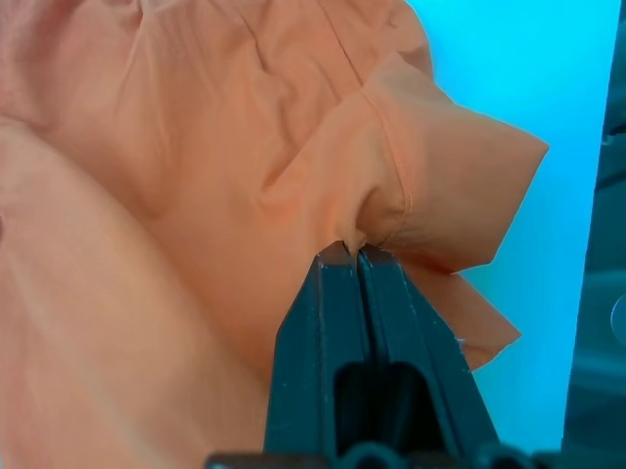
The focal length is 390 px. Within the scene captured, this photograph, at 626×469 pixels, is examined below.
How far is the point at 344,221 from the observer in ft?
0.30

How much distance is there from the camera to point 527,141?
0.10 meters

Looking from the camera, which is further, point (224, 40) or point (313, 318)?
point (224, 40)

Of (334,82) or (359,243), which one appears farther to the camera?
(334,82)

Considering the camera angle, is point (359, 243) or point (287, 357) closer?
point (287, 357)

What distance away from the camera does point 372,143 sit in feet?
0.32

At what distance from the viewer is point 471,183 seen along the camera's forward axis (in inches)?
3.80

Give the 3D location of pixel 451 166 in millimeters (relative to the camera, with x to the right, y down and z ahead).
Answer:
(34, -16, 95)

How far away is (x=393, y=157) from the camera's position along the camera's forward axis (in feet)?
0.31

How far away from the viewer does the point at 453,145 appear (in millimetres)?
96

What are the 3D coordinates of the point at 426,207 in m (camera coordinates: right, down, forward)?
(0.027, -0.006, 0.094)

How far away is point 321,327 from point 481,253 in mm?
67

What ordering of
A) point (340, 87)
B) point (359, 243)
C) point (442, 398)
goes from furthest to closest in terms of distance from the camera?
1. point (340, 87)
2. point (359, 243)
3. point (442, 398)

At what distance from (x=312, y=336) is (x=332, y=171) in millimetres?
54

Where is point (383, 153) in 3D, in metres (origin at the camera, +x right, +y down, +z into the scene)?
(0.017, -0.019, 0.095)

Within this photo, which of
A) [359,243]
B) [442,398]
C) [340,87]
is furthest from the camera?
[340,87]

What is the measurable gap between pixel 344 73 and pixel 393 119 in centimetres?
8.0

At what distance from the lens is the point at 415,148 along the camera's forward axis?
95mm

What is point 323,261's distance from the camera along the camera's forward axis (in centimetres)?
8.0

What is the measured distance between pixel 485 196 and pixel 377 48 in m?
0.10

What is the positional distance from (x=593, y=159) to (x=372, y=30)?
0.12m

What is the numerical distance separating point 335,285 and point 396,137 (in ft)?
0.15

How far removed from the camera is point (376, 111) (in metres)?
0.10
